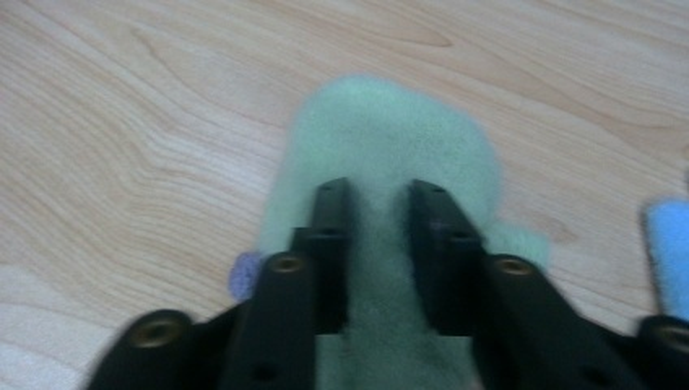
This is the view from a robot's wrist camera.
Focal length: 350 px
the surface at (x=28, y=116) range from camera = 130 mm
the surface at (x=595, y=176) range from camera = 129 mm
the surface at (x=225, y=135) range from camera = 130 mm
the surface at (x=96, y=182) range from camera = 121 mm
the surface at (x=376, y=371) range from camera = 76 mm
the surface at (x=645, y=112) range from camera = 142 mm
